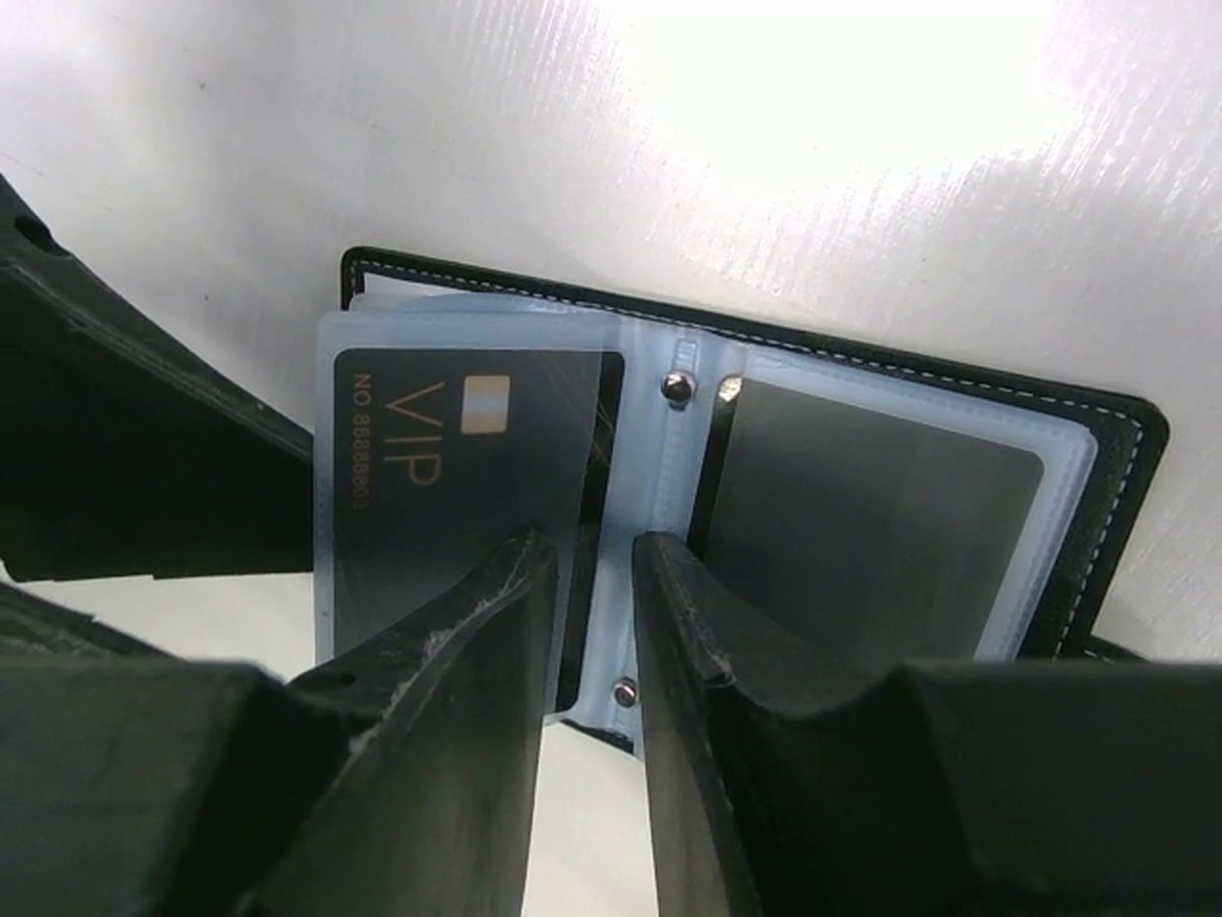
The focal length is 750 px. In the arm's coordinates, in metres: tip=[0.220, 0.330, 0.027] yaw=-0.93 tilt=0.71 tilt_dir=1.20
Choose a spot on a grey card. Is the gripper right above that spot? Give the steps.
Grey card: at (869, 528)
Where the gripper would land: (593, 546)
Gap right in the picture ≈ 0.051 m
Gap up in the picture ≈ 0.011 m
Picture right, in the arm's axes = (cos(yaw), sin(yaw)) = (cos(-0.93), sin(-0.93)) = (0.598, -0.802)
Picture up, in the arm's axes = (-sin(yaw), cos(yaw)) = (0.802, 0.598)
Move = gap right × picture right + gap up × picture up = 0.051 × (0.598, -0.802) + 0.011 × (0.802, 0.598) = (0.039, -0.034) m
Target = tip + move = (0.220, 0.330) + (0.039, -0.034) = (0.259, 0.296) m
Distance to move = √(0.039² + (-0.034)²) = 0.052 m
Lined up (within 0.02 m)? 0.052 ≥ 0.02, so no
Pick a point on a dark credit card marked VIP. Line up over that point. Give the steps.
Dark credit card marked VIP: at (468, 449)
Where the gripper would land: (593, 546)
Gap right in the picture ≈ -0.015 m
Gap up in the picture ≈ 0.024 m
Picture right, in the arm's axes = (cos(yaw), sin(yaw)) = (cos(-0.93), sin(-0.93)) = (0.598, -0.802)
Picture up, in the arm's axes = (-sin(yaw), cos(yaw)) = (0.802, 0.598)
Move = gap right × picture right + gap up × picture up = -0.015 × (0.598, -0.802) + 0.024 × (0.802, 0.598) = (0.010, 0.026) m
Target = tip + move = (0.220, 0.330) + (0.010, 0.026) = (0.230, 0.356) m
Distance to move = √(0.010² + 0.026²) = 0.028 m
Lined up to begin with (within 0.02 m)? 0.028 ≥ 0.02, so no
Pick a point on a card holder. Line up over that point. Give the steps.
Card holder: at (1091, 455)
Where the gripper would land: (593, 546)
Gap right in the picture ≈ 0.083 m
Gap up in the picture ≈ 0.026 m
Picture right, in the arm's axes = (cos(yaw), sin(yaw)) = (cos(-0.93), sin(-0.93)) = (0.598, -0.802)
Picture up, in the arm's axes = (-sin(yaw), cos(yaw)) = (0.802, 0.598)
Move = gap right × picture right + gap up × picture up = 0.083 × (0.598, -0.802) + 0.026 × (0.802, 0.598) = (0.070, -0.051) m
Target = tip + move = (0.220, 0.330) + (0.070, -0.051) = (0.290, 0.279) m
Distance to move = √(0.070² + (-0.051)²) = 0.087 m
Lined up to begin with (within 0.02 m)? 0.087 ≥ 0.02, so no
